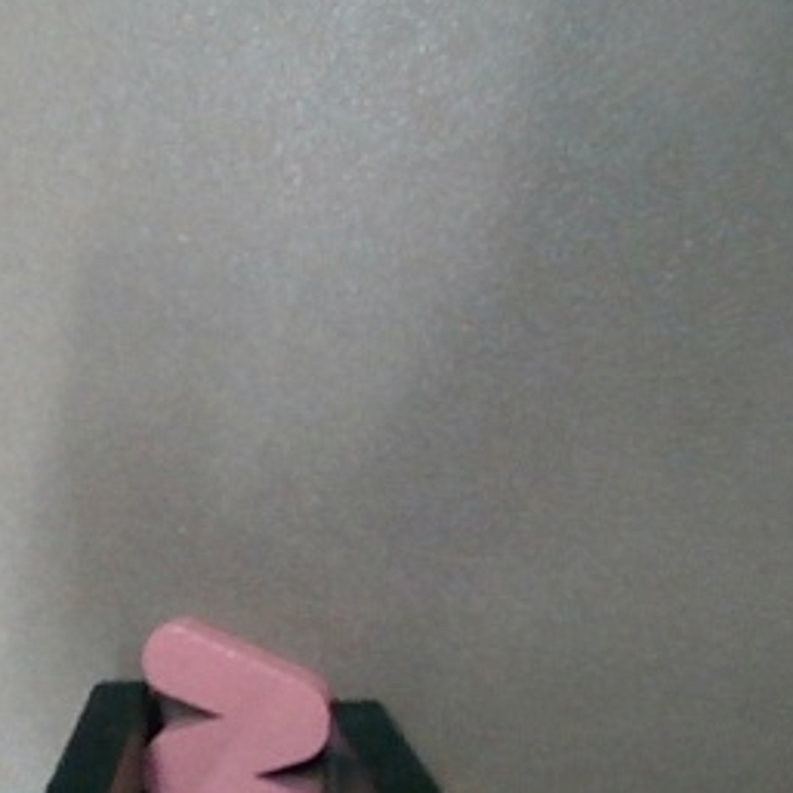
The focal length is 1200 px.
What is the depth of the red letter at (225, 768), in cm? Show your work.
Actual span ~ 2.0 cm
Opposite edges: (149, 767), (303, 771)
Apparent span = sqrt((303 - 149)**2 + (771 - 767)**2) = 154 px
Distance from the camera = focal length * actual span / apparent span = 1200 * 2.0 / 154 = 15.6 cm
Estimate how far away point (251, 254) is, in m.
0.161
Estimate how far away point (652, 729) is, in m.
0.151
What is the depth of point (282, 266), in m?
0.161
